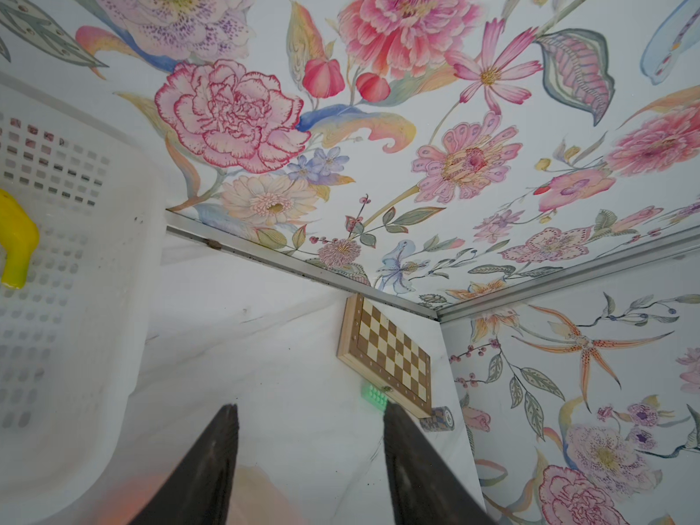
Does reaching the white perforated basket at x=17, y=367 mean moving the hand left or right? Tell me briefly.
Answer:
Pretty sure it's left.
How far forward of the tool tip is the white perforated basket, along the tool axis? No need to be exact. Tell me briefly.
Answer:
About 116 mm, forward only.
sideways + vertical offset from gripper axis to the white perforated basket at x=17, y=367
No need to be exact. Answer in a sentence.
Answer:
Move the gripper 245 mm to the left and 99 mm down.
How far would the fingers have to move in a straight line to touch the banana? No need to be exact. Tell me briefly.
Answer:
Approximately 316 mm.
